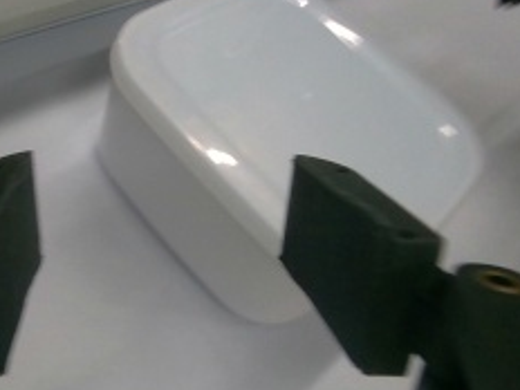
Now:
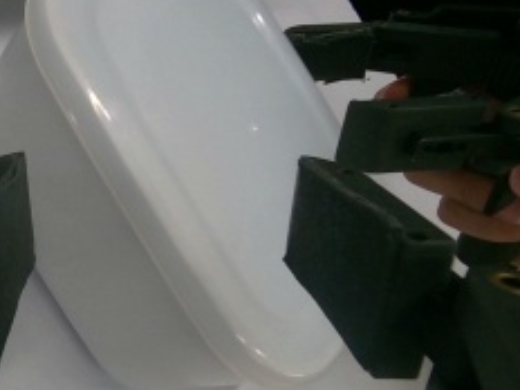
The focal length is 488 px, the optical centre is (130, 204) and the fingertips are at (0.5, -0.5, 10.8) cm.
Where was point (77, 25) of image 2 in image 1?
[147, 61]
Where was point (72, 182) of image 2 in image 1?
[172, 174]
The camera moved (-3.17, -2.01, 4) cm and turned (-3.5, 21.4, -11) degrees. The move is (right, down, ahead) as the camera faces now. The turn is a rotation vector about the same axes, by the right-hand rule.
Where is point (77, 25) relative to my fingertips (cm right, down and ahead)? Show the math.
Match in image 1: (147, 61)
Lens distortion: small
Corrected for the turn = (147, 61) rotated by (3.5, -21.4, 11) degrees = (-9, 8)
Parallax in x = -9 - 77 = -86 px
Pixels from centre = -9 - 130 = -139 px
Depth = (focal length × move right - pixels from centre × move ahead) / parallax = (488 × (-3.17) - (-139) × 4) / (-86) = (-1546.96 - (-556)) / (-86) = -990.96 / (-86) = 11.5 cm
Right of the camera = (x - centre x) × depth / focal length = (77 - 130) × 11.5 / 488 = -1.2 cm
Down from the camera = (y - centre y) × depth / focal length = (25 - 204) × 11.5 / 488 = -4.2 cm
From the fingertips = (right, down, depth) - fingertips = (-1.2, -4.2, 11.5) - (0.5, -0.5, 10.8) = (-1.7, -3.7, 0.7) cm
Between the fingers? no
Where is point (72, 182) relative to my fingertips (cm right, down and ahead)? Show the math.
Match in image 1: (172, 174)
Lens distortion: small
Corrected for the turn = (172, 174) rotated by (3.5, -21.4, 11) degrees = (-5, 133)
Parallax in x = -5 - 72 = -77 px
Pixels from centre = -5 - 130 = -135 px
Depth = (focal length × move right - pixels from centre × move ahead) / parallax = (488 × (-3.17) - (-135) × 4) / (-77) = (-1546.96 - (-540)) / (-77) = -1006.96 / (-77) = 13.1 cm
Right of the camera = (x - centre x) × depth / focal length = (72 - 130) × 13.1 / 488 = -1.6 cm
Down from the camera = (y - centre y) × depth / focal length = (182 - 204) × 13.1 / 488 = -0.6 cm
From the fingertips = (right, down, depth) - fingertips = (-1.6, -0.6, 13.1) - (0.5, -0.5, 10.8) = (-2.1, -0.1, 2.3) cm
Between the fingers? no
